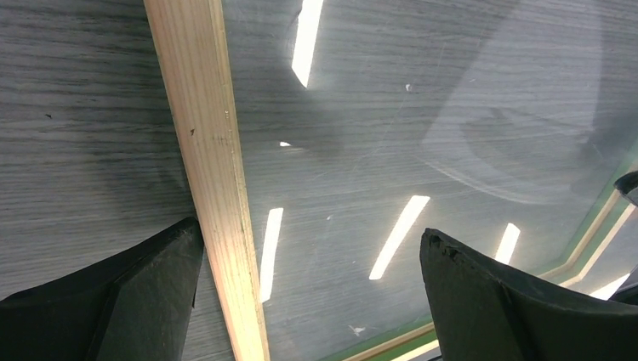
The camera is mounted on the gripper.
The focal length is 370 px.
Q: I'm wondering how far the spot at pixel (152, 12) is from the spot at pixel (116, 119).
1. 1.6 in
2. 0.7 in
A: 1
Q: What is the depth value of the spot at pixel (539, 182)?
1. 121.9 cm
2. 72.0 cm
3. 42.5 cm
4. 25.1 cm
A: 4
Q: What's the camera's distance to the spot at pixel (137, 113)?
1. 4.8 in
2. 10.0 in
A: 1
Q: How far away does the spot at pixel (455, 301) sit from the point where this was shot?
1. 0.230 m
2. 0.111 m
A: 2
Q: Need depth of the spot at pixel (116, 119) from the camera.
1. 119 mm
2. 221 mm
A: 1
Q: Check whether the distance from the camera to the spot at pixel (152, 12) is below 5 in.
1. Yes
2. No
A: 1
